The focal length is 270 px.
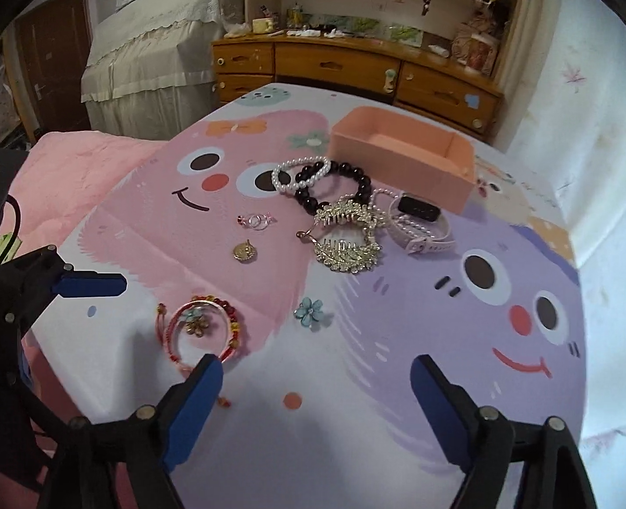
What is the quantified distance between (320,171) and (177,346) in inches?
8.43

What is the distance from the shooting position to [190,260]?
229 millimetres

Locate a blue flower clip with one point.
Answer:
[310, 313]

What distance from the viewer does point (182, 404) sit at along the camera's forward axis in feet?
0.233

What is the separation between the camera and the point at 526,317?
0.658 feet

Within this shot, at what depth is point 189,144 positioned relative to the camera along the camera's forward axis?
0.360 metres

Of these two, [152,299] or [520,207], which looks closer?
[152,299]

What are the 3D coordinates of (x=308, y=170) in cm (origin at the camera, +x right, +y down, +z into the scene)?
(-0.6, -9.6, 29.5)

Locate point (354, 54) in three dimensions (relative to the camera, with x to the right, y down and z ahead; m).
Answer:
(0.135, -0.697, 0.728)

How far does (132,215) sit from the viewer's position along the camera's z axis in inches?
10.55

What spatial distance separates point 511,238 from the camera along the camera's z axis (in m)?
0.265

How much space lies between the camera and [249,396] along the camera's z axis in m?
0.162

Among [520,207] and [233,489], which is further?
[520,207]

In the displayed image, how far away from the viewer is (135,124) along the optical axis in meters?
1.266

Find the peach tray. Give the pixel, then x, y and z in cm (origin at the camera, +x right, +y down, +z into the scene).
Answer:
(404, 166), at (9.9, -9.9, 27.3)

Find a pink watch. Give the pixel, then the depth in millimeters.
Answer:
(421,227), 258 millimeters

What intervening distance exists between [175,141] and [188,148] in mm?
50

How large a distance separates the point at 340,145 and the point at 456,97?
701 mm

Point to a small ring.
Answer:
(255, 220)

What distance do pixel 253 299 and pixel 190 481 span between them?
0.151m

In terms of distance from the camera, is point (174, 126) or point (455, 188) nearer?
point (455, 188)

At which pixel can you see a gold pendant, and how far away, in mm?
[245, 250], 235 mm
